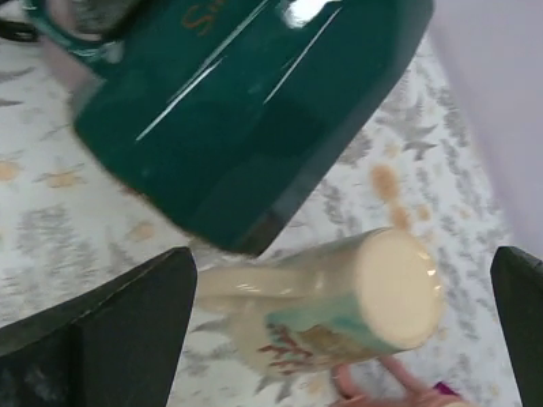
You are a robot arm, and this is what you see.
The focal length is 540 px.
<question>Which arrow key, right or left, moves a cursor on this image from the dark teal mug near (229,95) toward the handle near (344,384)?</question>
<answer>Right.</answer>
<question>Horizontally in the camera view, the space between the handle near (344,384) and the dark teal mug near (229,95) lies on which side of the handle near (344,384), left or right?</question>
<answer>Left.</answer>
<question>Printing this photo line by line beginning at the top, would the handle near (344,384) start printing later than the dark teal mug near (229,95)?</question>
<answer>Yes.</answer>
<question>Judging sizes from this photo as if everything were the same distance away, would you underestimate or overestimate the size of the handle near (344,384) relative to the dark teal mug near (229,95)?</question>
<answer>Underestimate.</answer>
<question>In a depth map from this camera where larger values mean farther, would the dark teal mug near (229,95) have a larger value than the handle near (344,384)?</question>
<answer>No.</answer>
